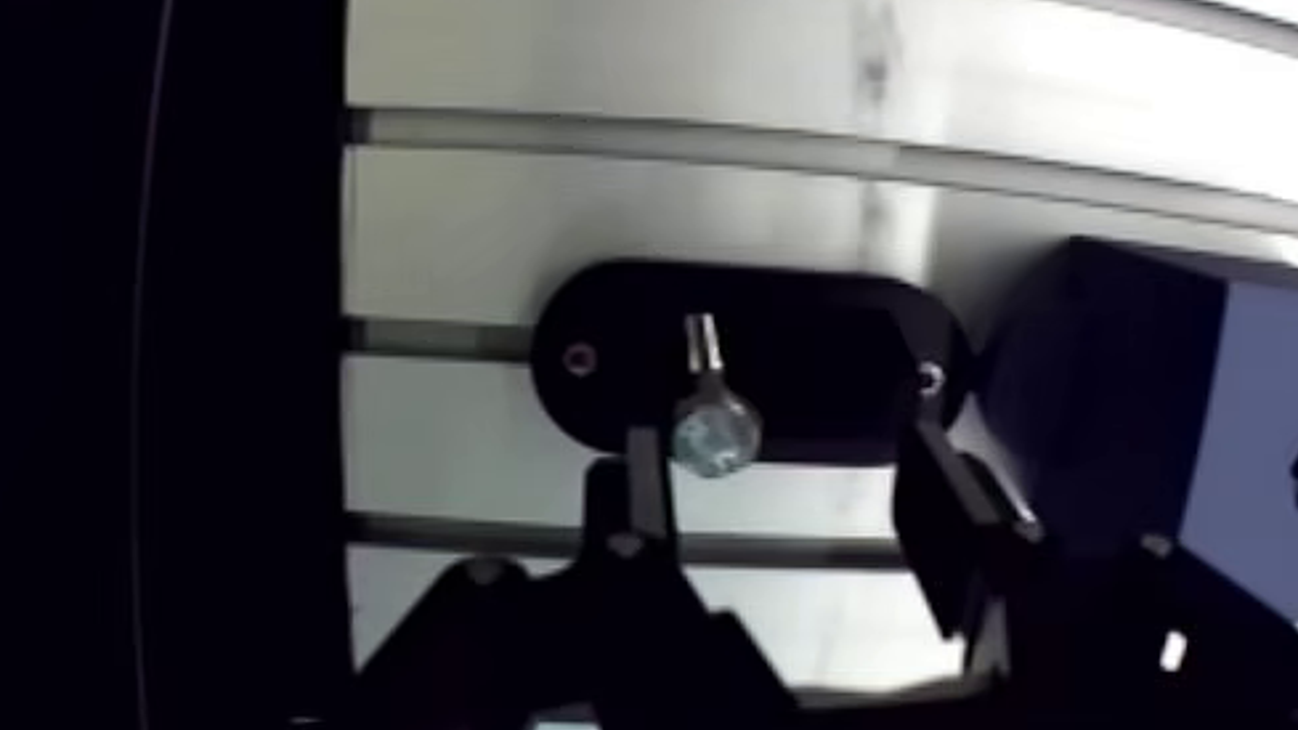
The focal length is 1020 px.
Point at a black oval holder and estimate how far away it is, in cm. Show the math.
Pixel: (826, 333)
Edge pixels: (531, 350), (971, 377)
Size in pixels = sqrt((971 - 531)^2 + (377 - 350)^2) = 441 px
Physical size: about 10.4 cm
Depth = focal length * physical size / size in pixels = 1020 * 10.4 / 441 = 24.1 cm
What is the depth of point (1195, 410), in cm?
17.7
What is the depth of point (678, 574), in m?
0.129
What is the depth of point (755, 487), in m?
0.249
